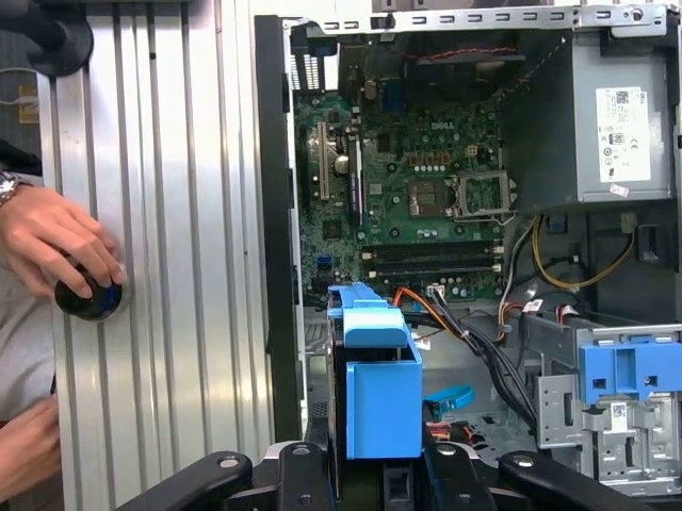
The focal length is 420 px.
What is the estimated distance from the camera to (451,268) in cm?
47.8

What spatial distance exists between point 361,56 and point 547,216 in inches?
11.26

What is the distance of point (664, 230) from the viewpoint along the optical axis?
34.9 cm

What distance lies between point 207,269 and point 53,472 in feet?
1.121

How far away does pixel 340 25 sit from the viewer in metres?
0.326

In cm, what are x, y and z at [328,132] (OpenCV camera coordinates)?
(-1.1, -14.5, 48.0)

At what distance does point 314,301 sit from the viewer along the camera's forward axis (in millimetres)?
445

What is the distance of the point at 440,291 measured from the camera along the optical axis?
0.463 meters

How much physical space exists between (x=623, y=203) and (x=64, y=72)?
0.614m

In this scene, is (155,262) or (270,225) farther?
(155,262)

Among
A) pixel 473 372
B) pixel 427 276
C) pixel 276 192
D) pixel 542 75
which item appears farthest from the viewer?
pixel 473 372

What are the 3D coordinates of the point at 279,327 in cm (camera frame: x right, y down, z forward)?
(-4.6, 5.2, 32.9)

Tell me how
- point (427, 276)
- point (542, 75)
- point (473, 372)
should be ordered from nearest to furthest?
point (542, 75)
point (427, 276)
point (473, 372)

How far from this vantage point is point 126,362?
1.651 ft

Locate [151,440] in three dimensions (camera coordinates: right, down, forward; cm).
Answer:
(-22.5, 21.7, 50.5)

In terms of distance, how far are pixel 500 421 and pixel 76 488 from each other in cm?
51.6

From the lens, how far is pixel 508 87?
0.454 m

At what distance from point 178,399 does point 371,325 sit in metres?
0.467

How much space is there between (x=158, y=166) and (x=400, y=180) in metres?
0.286

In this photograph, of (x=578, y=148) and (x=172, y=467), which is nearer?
(x=578, y=148)

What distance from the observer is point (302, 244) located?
483 millimetres

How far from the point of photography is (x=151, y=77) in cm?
50.1

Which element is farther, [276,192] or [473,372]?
[473,372]
